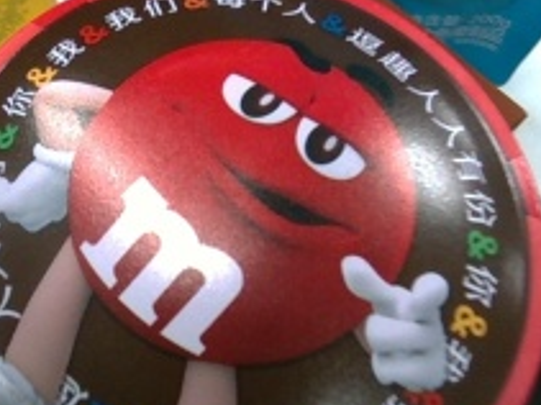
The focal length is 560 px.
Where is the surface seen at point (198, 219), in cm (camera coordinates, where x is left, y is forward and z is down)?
(0.9, 6.7, 0.2)

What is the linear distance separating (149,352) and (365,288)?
0.026m

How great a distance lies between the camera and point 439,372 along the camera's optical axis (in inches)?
2.61

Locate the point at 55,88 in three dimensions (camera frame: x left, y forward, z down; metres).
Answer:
(0.029, 0.070, -0.015)

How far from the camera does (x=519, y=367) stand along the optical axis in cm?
6.8

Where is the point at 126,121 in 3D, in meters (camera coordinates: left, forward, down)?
(0.019, 0.070, -0.010)

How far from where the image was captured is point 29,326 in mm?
59

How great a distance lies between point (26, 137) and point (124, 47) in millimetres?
19

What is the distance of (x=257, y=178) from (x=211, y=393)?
0.085 ft

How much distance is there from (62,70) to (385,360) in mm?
54

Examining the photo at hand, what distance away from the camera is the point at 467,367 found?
0.067 meters

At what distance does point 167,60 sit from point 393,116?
0.102 feet

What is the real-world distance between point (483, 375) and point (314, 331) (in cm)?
1.9

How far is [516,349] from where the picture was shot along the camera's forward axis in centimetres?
6.9

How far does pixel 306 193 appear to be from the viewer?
2.79 inches

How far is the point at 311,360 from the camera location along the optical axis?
0.064 metres

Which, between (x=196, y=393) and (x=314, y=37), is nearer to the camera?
(x=196, y=393)

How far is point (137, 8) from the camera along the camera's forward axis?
7.7 cm

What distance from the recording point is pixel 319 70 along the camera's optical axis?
78 millimetres
